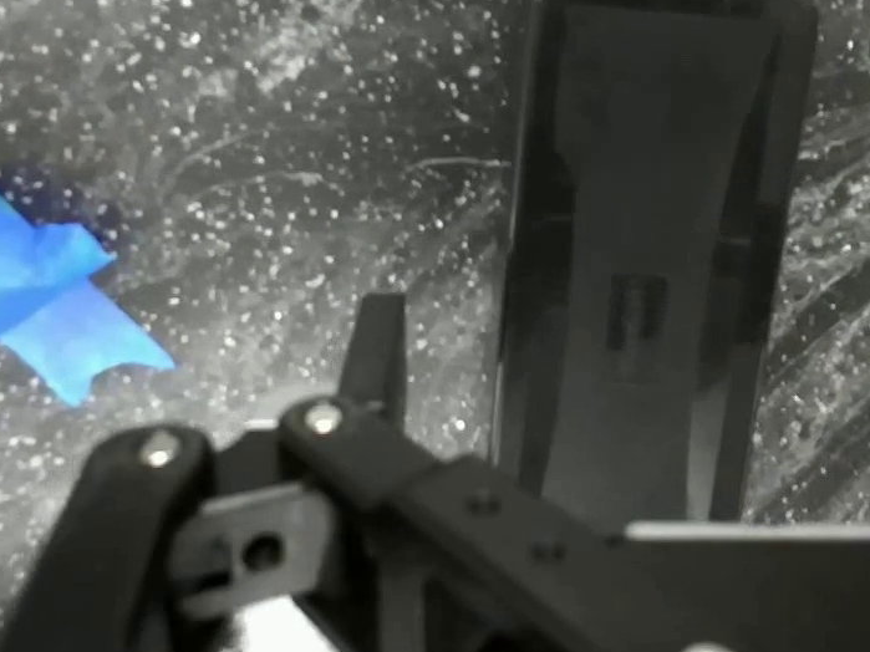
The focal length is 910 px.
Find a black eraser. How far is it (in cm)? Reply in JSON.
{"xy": [659, 198], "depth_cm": 18.4}
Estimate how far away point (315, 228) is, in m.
0.187
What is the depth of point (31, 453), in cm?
19.8
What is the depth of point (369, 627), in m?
0.103
